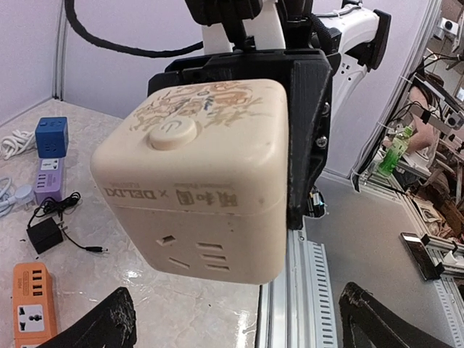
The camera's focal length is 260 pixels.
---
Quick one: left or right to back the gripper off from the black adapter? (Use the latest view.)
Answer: Right.
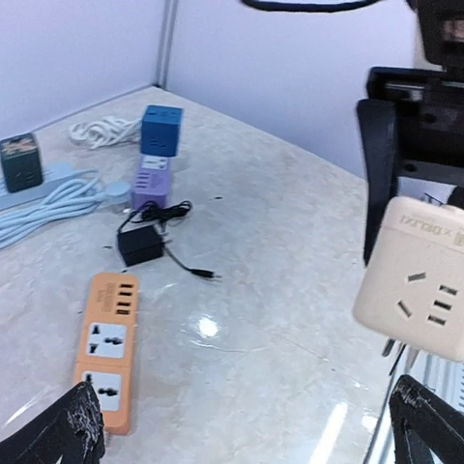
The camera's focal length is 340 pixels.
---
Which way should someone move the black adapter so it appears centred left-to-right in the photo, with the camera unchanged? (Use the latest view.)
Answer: Right.
